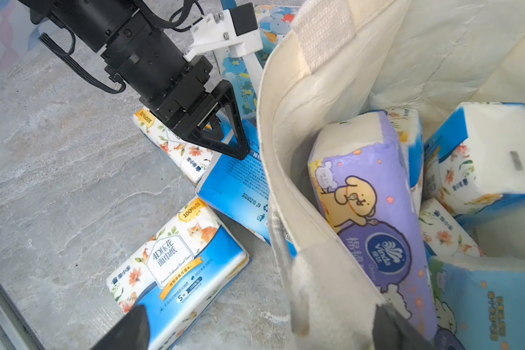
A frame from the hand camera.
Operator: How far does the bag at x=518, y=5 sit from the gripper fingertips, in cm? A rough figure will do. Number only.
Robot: 29
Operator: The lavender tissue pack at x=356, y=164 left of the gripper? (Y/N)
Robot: N
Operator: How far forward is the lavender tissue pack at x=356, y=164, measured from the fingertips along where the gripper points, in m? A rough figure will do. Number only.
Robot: 0.09
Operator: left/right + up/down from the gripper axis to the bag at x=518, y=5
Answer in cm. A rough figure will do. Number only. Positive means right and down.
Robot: 20, -9
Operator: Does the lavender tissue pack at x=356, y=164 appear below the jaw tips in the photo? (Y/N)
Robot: N
